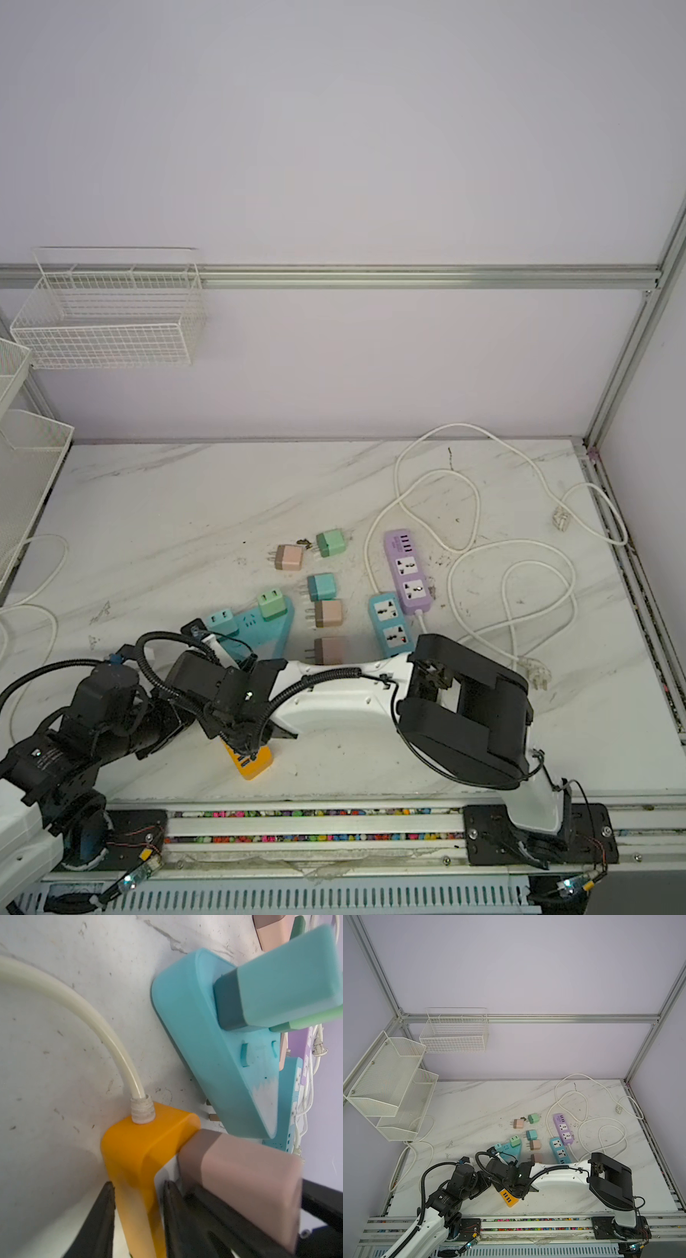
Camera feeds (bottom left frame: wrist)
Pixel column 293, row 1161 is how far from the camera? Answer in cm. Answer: Approximately 8.6 cm.
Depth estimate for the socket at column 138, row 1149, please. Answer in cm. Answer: Approximately 8.5 cm.
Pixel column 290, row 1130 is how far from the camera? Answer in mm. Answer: Approximately 334 mm.
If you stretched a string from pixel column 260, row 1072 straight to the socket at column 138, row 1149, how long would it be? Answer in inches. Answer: Approximately 4.2 in.
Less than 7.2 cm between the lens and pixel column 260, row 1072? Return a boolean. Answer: False
